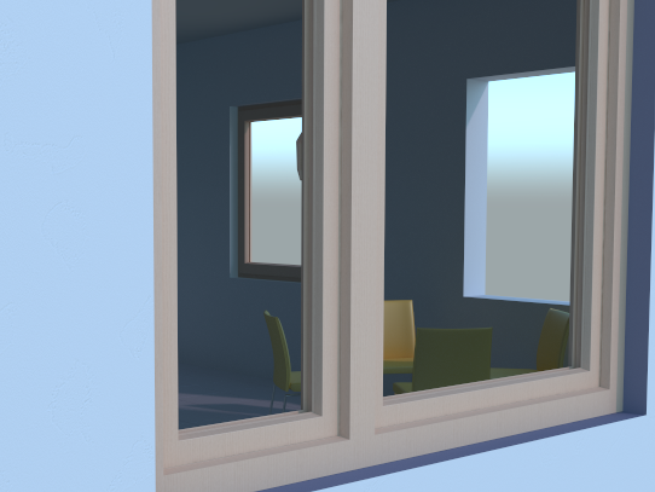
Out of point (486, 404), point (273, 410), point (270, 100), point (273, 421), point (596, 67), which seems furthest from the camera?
point (270, 100)

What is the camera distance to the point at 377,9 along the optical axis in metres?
2.11

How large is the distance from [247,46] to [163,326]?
616 cm

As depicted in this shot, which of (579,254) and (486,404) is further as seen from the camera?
(579,254)

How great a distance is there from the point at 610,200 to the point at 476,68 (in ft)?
12.0

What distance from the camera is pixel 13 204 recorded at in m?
1.52

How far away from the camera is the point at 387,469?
2.11 meters

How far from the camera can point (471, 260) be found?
6.38m

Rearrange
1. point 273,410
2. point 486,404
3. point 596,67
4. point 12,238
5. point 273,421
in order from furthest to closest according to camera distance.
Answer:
point 273,410, point 596,67, point 486,404, point 273,421, point 12,238

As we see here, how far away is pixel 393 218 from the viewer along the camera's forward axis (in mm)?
6739

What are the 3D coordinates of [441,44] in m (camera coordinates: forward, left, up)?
(6.43, -0.67, 1.19)

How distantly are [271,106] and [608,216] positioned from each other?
204 inches

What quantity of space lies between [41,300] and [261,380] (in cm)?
615

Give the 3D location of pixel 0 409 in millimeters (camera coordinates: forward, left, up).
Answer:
(1515, 471, -235)

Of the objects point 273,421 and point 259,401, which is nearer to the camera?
point 273,421

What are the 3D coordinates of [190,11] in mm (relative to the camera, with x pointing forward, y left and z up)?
(6997, 892, 1519)

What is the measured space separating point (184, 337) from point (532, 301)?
3.32m

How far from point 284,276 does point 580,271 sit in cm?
497

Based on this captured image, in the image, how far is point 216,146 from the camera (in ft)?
26.4

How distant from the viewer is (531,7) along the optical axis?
5965 millimetres

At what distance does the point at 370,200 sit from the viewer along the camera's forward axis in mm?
2111

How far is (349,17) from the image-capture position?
2069mm
